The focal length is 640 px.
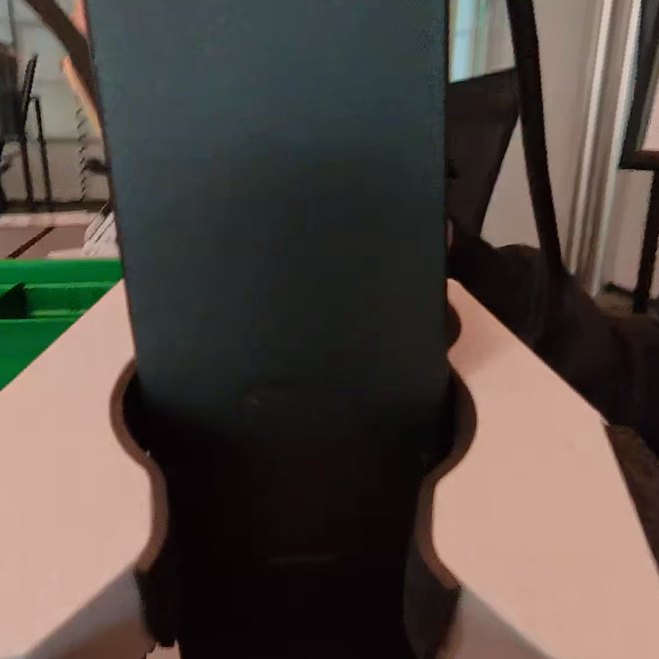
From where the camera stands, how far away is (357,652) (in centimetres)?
10.6

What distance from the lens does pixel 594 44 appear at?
381.8 centimetres

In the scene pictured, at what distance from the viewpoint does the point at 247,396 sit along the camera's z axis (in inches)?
3.66

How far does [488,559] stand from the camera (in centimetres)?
7.3

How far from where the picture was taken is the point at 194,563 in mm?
100

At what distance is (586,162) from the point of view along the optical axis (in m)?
3.934

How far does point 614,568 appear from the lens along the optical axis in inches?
2.87

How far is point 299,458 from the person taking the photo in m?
0.096
